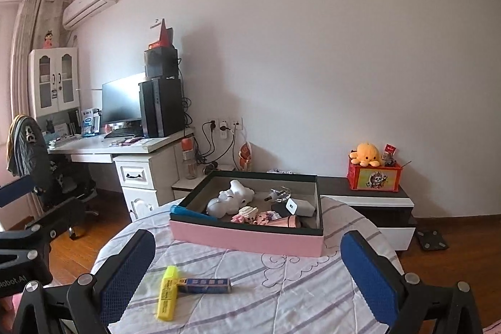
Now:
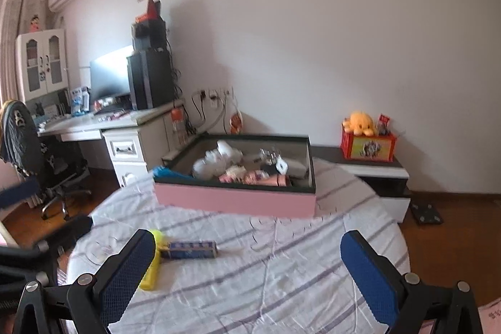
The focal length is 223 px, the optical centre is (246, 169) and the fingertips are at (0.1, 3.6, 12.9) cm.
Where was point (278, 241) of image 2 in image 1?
[288, 279]
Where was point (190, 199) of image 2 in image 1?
[204, 236]
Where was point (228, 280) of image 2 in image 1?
[241, 313]
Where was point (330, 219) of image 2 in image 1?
[336, 258]
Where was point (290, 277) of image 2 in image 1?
[297, 312]
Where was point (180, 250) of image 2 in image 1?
[196, 286]
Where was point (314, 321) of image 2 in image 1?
out of view
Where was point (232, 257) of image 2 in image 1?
[245, 294]
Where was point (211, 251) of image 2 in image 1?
[226, 287]
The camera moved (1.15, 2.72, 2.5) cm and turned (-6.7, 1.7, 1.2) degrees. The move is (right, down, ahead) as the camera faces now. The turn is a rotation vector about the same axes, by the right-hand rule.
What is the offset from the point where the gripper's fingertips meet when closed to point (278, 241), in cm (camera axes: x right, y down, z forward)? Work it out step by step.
Same point in image 1: (288, 279)
Lens distortion: too large to triangulate
Depth by eye ~ 29.7 cm
Right of the camera ~ 4.5 cm
Down from the camera ~ 10.1 cm
From the fingertips = (right, down, depth) - fingertips = (4.5, 10.1, 29.7) - (0.1, 3.6, 12.9) = (4.4, 6.5, 16.8) cm
Between the fingers? no
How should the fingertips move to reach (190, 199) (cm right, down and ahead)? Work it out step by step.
Same point in image 1: (204, 236)
Lens distortion: too large to triangulate
Depth by eye ~ 36.8 cm
Right of the camera ~ -9.5 cm
Down from the camera ~ 5.0 cm
From the fingertips = (right, down, depth) - fingertips = (-9.5, 5.0, 36.8) - (0.1, 3.6, 12.9) = (-9.6, 1.4, 23.9) cm
Between the fingers? no
